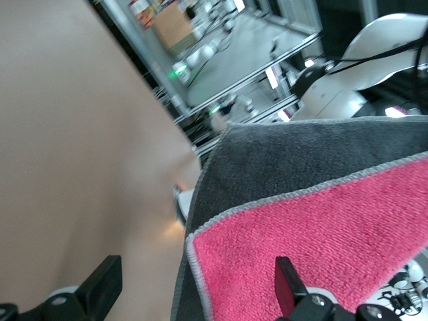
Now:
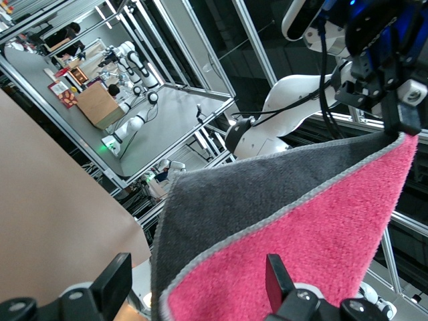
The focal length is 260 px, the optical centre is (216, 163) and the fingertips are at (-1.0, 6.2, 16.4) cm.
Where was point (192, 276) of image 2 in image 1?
[219, 226]
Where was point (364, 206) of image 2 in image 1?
[425, 199]
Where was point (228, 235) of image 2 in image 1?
[263, 196]
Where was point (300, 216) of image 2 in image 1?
[343, 194]
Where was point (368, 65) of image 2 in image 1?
out of view
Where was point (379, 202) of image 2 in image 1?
out of view
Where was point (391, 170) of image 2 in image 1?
out of view
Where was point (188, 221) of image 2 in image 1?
[230, 172]
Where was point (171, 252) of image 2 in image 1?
[209, 197]
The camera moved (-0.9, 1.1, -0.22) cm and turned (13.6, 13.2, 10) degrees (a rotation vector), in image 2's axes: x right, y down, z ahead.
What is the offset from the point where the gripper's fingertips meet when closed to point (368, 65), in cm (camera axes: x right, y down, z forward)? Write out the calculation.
In image 1: out of view, so can't triangulate
Depth ~ 24.9 cm
Right of the camera ~ 14.7 cm
Down from the camera ~ -9.5 cm
Offset = (right, down, depth) - fingertips = (14.7, -9.5, 24.9) - (-1.0, 6.2, 16.4) = (15.7, -15.7, 8.5) cm
Would closing now pinch that exact spot? no
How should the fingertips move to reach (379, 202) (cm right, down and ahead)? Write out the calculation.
In image 1: out of view, so can't triangulate
Depth ~ 19.7 cm
Right of the camera ~ 12.5 cm
Down from the camera ~ 3.0 cm
Offset = (right, down, depth) - fingertips = (12.5, 3.0, 19.7) - (-1.0, 6.2, 16.4) = (13.5, -3.2, 3.3) cm
Would closing now pinch that exact spot? no
